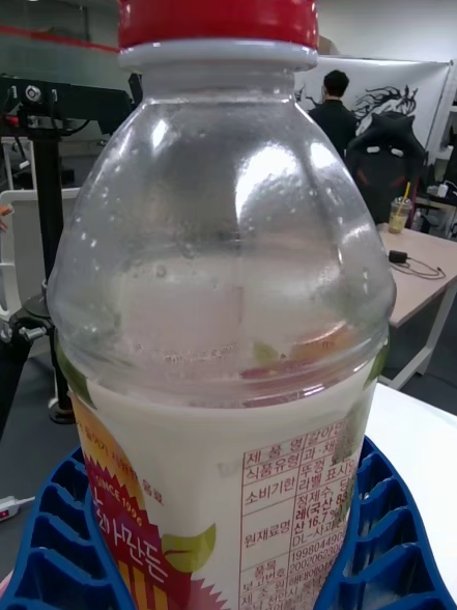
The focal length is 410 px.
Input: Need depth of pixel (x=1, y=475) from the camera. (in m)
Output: 1.454
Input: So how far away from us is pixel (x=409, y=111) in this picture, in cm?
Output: 499.4
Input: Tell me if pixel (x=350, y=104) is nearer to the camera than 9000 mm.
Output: Yes.
